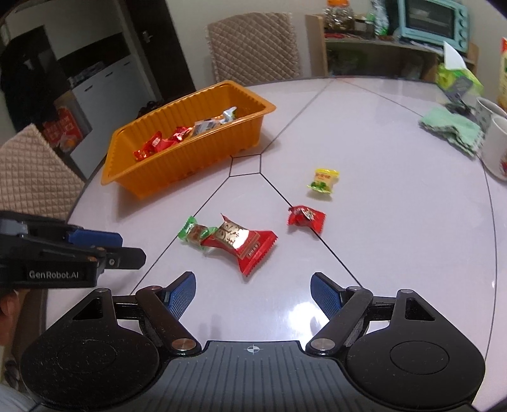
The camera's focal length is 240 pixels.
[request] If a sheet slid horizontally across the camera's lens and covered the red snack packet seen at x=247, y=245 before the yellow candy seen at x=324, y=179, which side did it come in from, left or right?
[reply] left
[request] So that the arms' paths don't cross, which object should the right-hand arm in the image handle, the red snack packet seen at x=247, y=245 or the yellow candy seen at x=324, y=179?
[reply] the yellow candy
